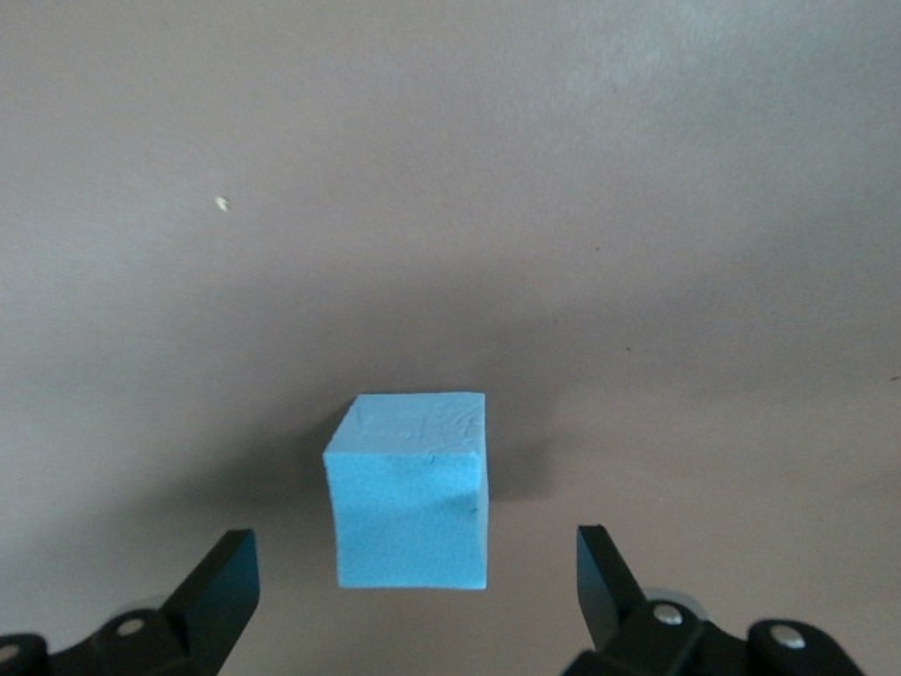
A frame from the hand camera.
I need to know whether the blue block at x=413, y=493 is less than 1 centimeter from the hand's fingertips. No.
